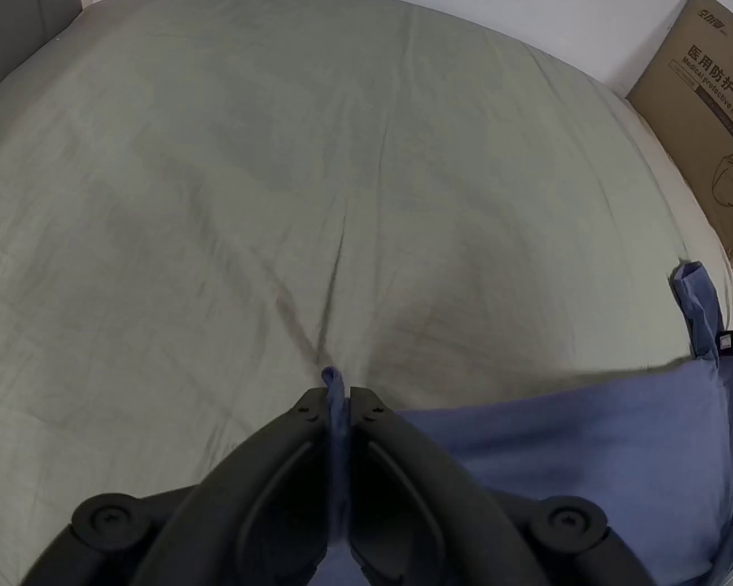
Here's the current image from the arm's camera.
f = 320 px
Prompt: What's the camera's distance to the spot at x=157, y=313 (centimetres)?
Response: 14.6 centimetres

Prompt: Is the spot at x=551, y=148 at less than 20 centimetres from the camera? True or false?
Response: False

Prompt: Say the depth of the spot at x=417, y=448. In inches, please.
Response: 3.0 inches

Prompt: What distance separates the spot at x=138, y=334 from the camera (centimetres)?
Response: 13.8 centimetres

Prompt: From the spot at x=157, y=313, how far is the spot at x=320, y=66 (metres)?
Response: 0.287 metres

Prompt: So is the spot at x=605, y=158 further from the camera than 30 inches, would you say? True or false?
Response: False

